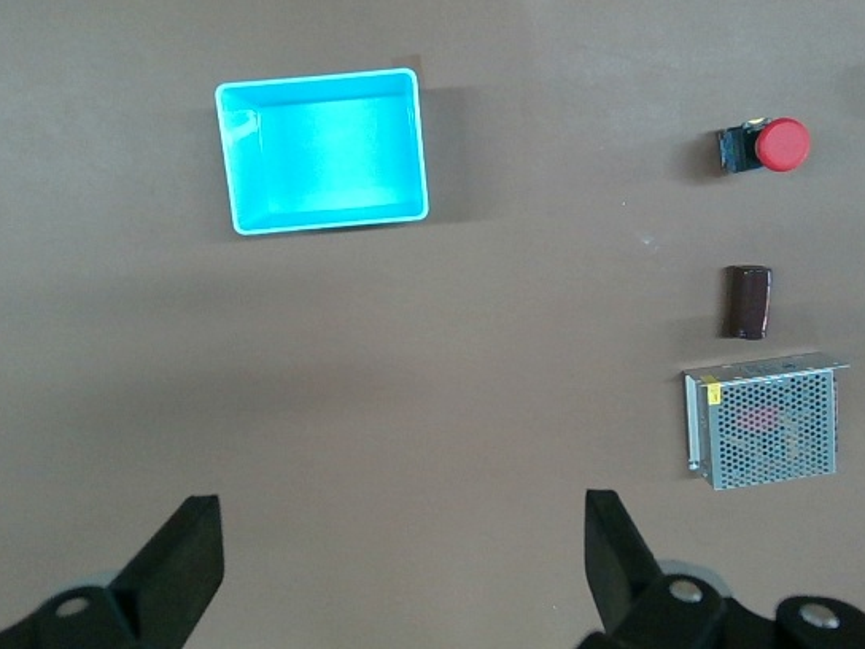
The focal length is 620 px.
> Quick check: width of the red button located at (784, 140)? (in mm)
40 mm.
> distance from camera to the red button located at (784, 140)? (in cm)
44.8 cm.
